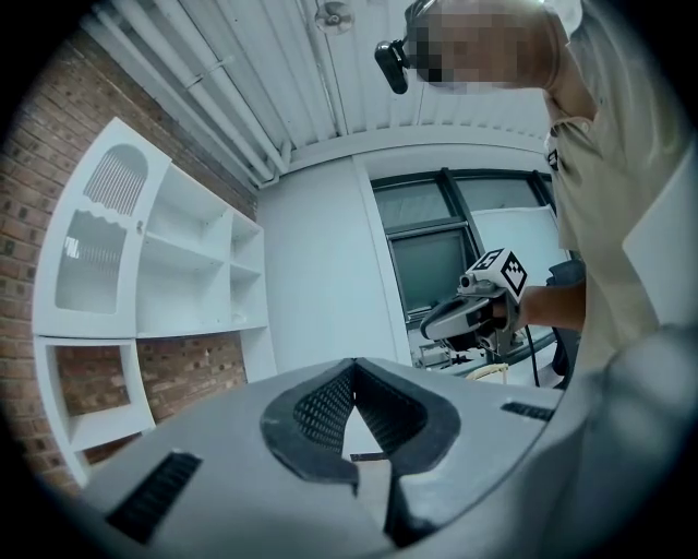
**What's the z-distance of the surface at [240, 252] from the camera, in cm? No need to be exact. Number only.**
106

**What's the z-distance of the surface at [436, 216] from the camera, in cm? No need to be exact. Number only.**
169

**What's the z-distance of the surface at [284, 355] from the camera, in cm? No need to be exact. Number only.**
121

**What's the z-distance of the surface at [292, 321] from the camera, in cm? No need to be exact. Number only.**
125

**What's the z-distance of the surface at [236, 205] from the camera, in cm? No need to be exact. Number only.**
125

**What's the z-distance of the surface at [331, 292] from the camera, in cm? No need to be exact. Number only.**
126

